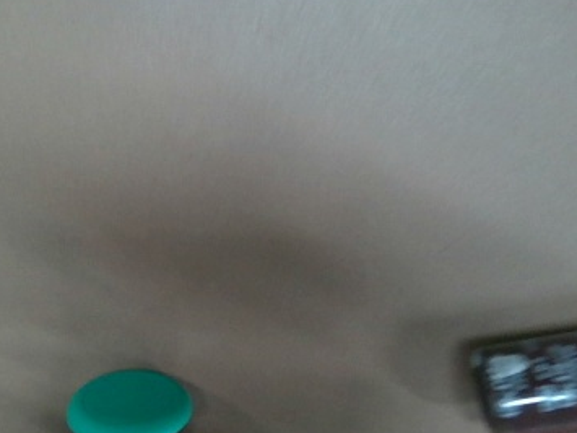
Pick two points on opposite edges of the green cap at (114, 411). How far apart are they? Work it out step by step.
Actual size ~ 3.8 cm
Endpoints: (67, 411), (190, 411)
Size in the image = 190 - 67 = 123 px
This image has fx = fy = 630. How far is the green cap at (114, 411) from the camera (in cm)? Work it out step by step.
Depth = focal length * actual size / size in the image = 630 * 3.8 / 123 = 19.5 cm
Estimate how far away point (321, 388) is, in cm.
21.1
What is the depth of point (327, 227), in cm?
19.5
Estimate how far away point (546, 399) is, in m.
0.18
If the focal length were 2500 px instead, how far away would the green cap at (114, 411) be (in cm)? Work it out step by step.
Depth = focal length * actual size / size in the image = 2500 * 3.8 / 123 = 77.2 cm
